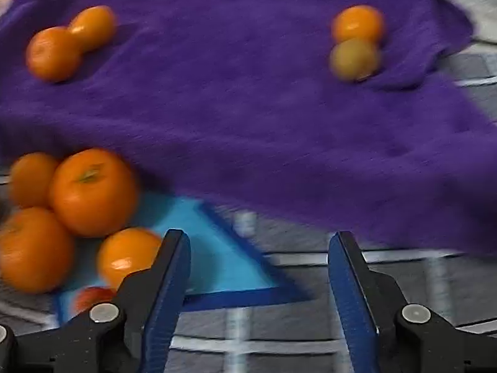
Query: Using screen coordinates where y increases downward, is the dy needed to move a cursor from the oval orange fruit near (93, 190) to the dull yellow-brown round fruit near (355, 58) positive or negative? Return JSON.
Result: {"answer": "negative"}
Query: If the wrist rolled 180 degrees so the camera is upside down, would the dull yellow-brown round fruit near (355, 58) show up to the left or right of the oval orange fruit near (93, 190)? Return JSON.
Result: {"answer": "left"}
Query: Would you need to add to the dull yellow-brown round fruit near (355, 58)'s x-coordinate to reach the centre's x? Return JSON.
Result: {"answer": "no"}
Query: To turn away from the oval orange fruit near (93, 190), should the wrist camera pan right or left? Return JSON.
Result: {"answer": "right"}
